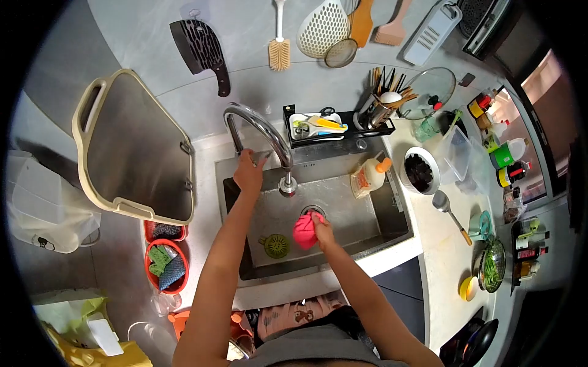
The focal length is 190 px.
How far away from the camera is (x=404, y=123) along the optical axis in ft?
2.533

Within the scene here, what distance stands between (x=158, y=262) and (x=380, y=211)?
956mm

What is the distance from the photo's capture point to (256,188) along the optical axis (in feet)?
1.590

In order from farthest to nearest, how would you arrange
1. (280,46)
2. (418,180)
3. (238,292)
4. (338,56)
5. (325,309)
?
(418,180) → (238,292) → (325,309) → (338,56) → (280,46)

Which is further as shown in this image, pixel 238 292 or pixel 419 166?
pixel 419 166

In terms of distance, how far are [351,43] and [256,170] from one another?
41.1 cm

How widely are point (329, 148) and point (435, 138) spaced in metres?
0.563

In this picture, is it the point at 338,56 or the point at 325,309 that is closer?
the point at 338,56

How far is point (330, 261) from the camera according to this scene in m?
0.464

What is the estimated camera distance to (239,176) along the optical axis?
1.582ft

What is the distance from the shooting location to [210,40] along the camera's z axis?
10.69 inches

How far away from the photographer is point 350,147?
716mm

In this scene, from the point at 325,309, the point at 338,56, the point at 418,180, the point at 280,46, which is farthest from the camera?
the point at 418,180

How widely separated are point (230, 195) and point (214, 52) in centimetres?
48.1

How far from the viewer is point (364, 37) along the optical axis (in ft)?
1.044

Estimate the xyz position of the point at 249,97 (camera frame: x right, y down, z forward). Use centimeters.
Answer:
(-12.9, -25.7, 50.0)

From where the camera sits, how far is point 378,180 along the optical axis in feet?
2.177

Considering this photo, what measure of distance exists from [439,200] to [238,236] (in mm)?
892

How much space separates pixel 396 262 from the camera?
1.913ft

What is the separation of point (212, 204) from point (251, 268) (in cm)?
31.8

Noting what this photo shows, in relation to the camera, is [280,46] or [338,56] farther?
[338,56]

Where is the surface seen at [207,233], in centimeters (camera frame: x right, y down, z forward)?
(-28.0, 15.7, 55.5)

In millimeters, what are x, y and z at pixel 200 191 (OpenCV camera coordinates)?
(-327, 23, 601)
